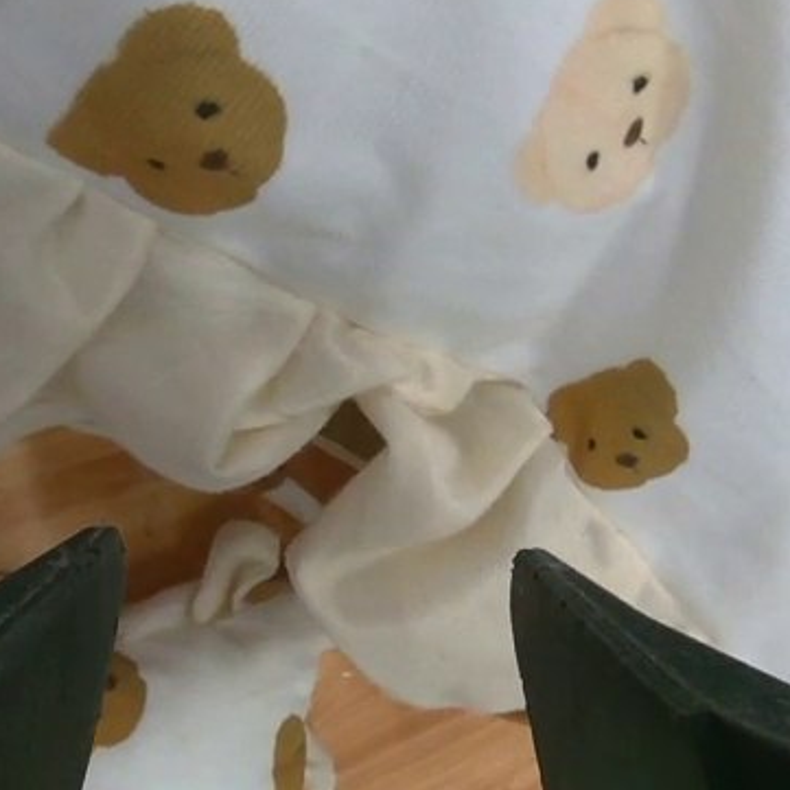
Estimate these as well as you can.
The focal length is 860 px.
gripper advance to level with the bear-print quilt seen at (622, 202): 2.5 inches
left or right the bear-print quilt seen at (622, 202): right
